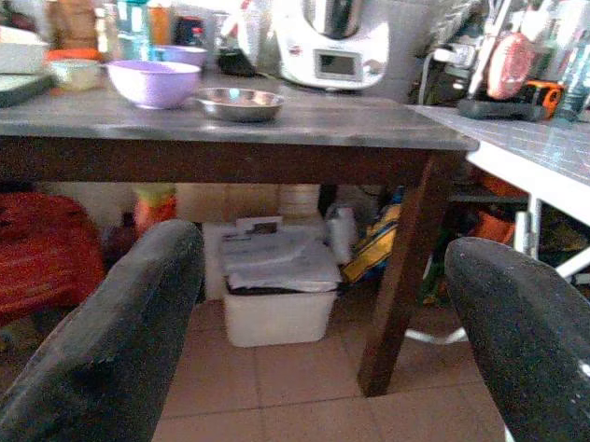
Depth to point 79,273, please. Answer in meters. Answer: 0.786
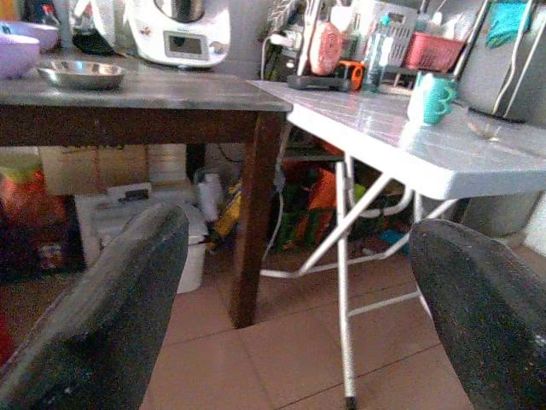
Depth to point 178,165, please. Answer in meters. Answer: 1.250
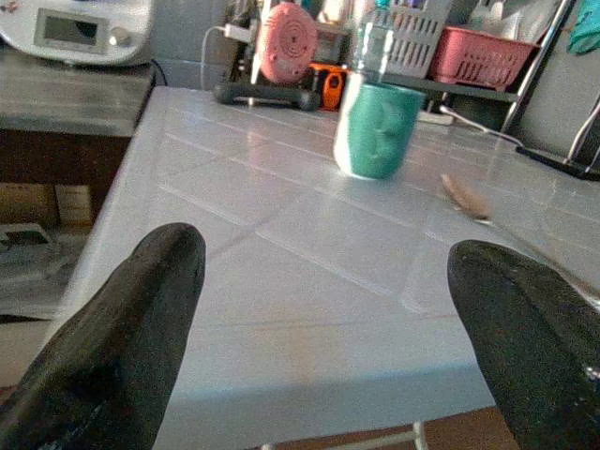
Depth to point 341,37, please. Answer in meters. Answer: 0.850
